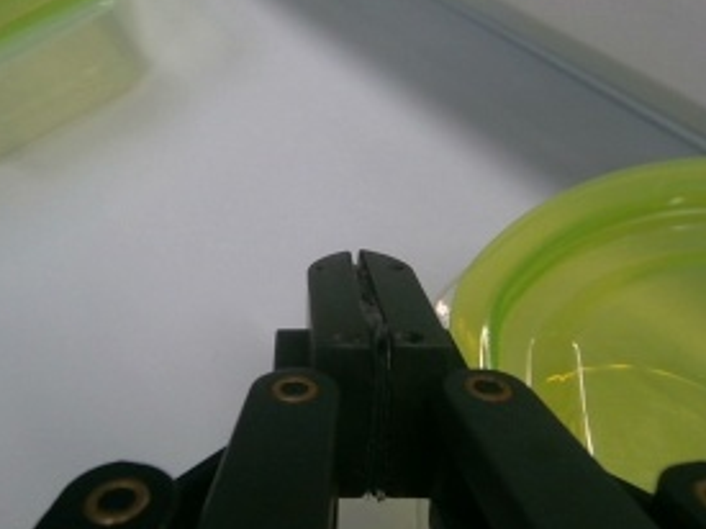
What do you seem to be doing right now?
Hovering over a table, gripper closed and empty

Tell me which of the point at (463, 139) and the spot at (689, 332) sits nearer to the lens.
The spot at (689, 332), I think.

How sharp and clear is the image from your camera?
Somewhat soft and grainy

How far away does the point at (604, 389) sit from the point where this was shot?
It's roughly 5.5 inches from the lens.

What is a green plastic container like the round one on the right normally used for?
Holding or storing food

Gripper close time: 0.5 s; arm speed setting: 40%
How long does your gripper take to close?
My gripper takes 0.5 s to close.

